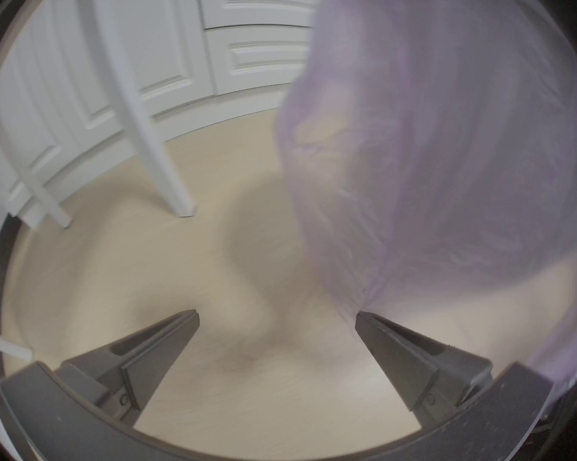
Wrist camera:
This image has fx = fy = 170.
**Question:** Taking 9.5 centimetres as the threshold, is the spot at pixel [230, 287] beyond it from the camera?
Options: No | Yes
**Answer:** Yes

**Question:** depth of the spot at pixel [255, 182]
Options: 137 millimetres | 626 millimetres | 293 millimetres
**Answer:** 293 millimetres

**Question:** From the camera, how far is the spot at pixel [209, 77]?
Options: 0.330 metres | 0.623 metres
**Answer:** 0.330 metres

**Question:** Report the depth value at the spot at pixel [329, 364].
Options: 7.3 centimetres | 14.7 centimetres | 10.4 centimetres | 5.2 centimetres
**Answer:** 14.7 centimetres

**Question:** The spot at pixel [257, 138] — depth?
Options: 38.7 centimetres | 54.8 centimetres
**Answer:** 38.7 centimetres

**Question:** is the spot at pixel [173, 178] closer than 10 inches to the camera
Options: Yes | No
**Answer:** Yes

